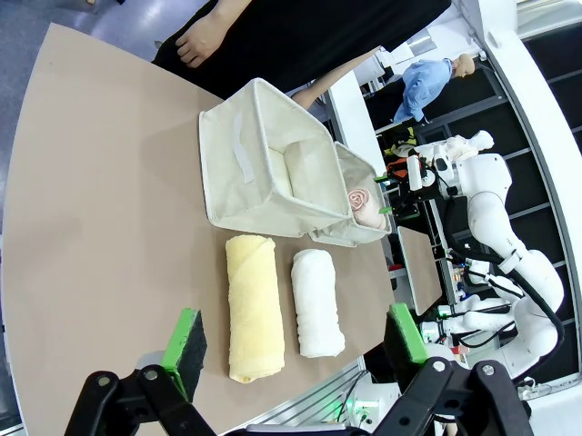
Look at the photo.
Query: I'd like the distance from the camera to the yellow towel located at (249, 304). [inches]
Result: 17.9 inches
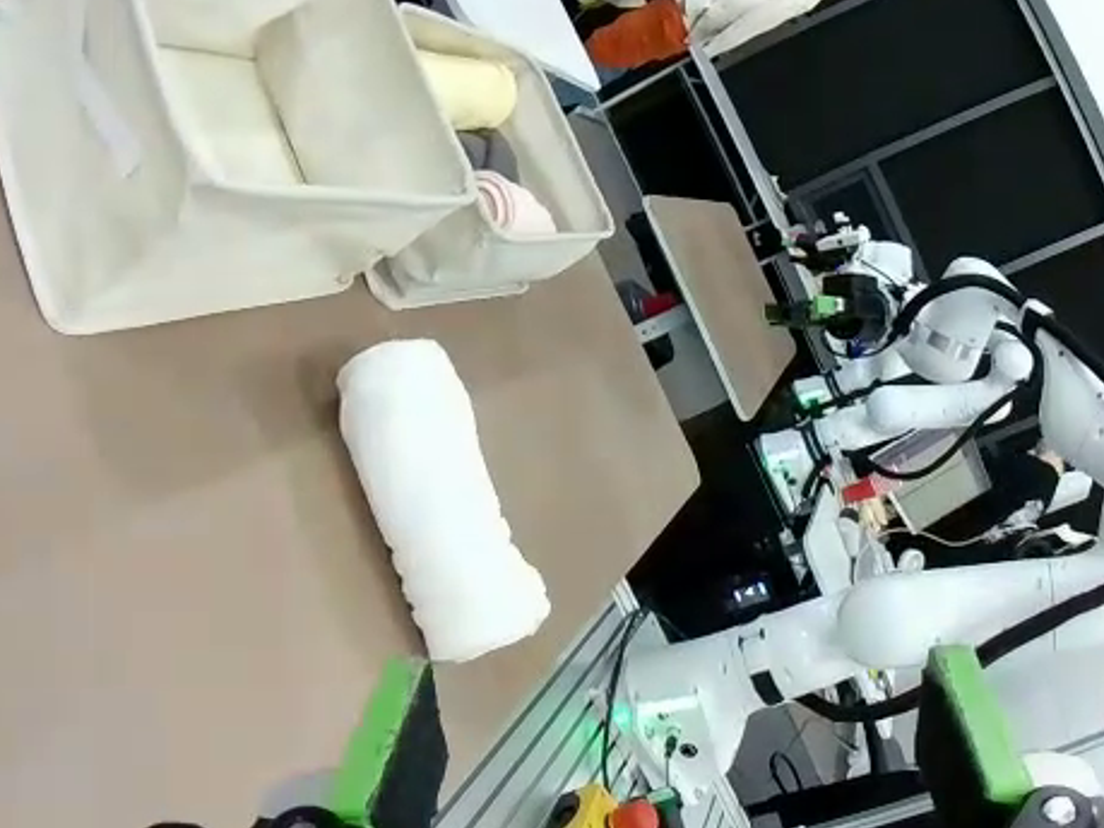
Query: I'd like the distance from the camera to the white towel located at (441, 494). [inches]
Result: 20.4 inches
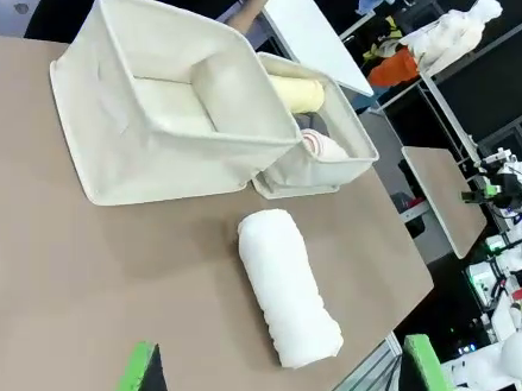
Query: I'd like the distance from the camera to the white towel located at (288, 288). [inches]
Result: 20.9 inches
